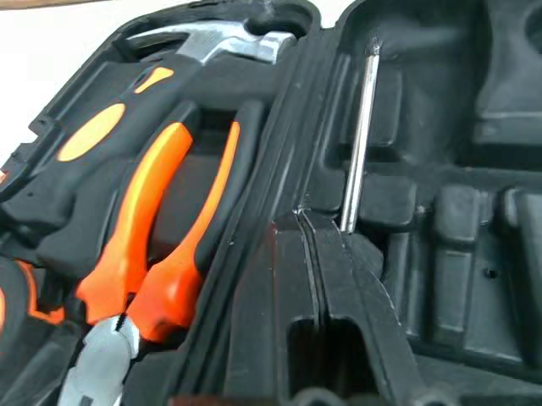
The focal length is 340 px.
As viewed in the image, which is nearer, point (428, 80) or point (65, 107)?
point (428, 80)

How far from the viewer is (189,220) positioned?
0.408 feet

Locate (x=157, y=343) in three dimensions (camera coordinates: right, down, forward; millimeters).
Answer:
(-35, 44, 104)

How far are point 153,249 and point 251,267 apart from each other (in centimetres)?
6.8

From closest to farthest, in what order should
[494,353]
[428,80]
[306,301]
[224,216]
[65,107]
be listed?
1. [306,301]
2. [494,353]
3. [224,216]
4. [428,80]
5. [65,107]

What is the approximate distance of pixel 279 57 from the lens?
0.540 feet

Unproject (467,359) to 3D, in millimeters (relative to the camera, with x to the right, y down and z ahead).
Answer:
(51, 41, 87)

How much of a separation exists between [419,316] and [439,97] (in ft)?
0.284

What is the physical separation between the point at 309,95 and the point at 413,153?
4.7 cm

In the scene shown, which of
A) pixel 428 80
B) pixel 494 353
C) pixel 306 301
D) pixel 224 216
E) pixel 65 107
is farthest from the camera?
pixel 65 107

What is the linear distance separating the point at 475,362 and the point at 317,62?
124mm

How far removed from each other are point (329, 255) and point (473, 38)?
0.443 feet

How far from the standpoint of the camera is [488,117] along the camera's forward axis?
117mm

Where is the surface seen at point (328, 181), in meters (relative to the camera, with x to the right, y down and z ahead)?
(0.020, -0.008, 0.119)

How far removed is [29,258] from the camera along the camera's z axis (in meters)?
0.139

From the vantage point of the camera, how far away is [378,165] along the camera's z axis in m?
0.123

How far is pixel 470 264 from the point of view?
94 millimetres

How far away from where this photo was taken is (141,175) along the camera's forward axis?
0.428 ft

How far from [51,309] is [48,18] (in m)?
0.324

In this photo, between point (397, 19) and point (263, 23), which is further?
point (263, 23)

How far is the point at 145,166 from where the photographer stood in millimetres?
133

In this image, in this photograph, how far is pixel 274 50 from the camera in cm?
16.6
